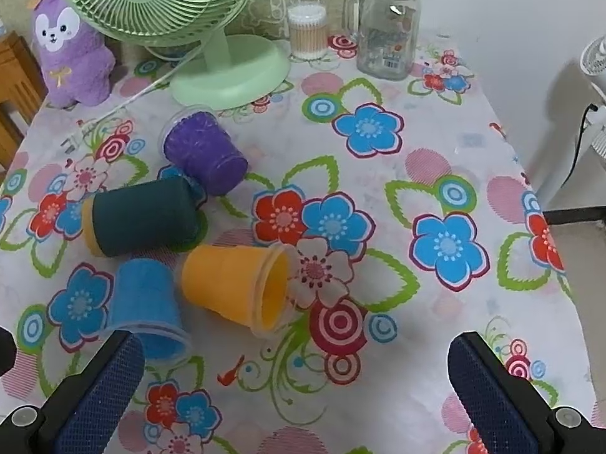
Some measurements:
After rotating the image 360 degrees, does the purple cup seen at 196,143 appear to the left of the cotton-swab jar?
=> Yes.
To put the purple cup seen at 196,143 dead centre, is aiming the camera a bit more to the left the correct fix?
=> Yes.
If the cotton-swab jar stays put and the blue cup seen at 143,303 is nudged so they touch, which way is the blue cup seen at 143,303 nudged, right or left, as the camera sees it?
=> Right.
If you cropped rows off the top of the photo one at a time, which of the blue cup seen at 143,303 or the cotton-swab jar would disappear first?
=> The cotton-swab jar.
Suppose a leash fixed at the camera lets a toy go as far as the cotton-swab jar at most. Could the toy get to the blue cup seen at 143,303?
=> Yes.
If a robot told to pick up whichever of the blue cup seen at 143,303 or the orange cup seen at 241,284 is on the left grabbed the wrong one, which did it grab?
=> The orange cup.
